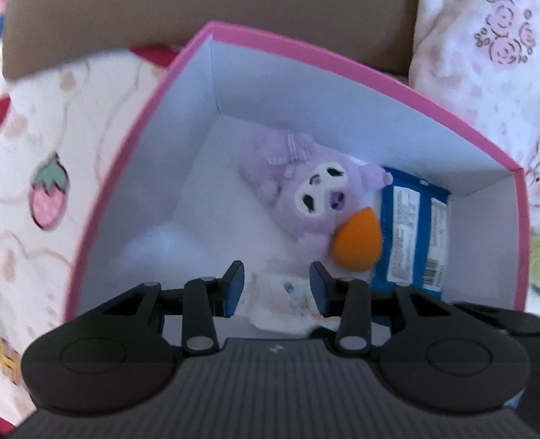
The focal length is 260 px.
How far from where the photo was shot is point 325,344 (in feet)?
0.206

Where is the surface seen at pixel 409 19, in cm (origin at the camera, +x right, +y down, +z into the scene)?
(13.7, -19.3, 17.0)

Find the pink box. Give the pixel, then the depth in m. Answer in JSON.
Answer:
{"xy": [188, 50], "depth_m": 0.127}

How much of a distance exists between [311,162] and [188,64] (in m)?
0.115

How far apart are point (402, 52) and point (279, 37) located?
16.7 cm

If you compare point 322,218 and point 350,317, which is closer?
point 350,317

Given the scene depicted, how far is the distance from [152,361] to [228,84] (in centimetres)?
19.4

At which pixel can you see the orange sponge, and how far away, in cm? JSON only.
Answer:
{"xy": [357, 239], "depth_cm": 19.4}

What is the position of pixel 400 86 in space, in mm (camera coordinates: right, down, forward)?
(87, -87, 141)

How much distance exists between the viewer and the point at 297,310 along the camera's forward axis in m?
0.186

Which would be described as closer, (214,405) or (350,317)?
(214,405)

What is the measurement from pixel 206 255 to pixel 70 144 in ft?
0.640

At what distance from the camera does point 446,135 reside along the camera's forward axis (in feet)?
0.525

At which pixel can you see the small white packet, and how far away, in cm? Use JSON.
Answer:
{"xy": [282, 303], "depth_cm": 18.7}

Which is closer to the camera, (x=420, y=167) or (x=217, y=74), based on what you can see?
(x=217, y=74)

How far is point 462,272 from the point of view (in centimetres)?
20.0

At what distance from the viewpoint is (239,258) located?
0.204 m

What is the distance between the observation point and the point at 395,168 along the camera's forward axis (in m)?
0.227

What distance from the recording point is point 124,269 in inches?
5.50

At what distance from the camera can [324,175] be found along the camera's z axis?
19.2 cm
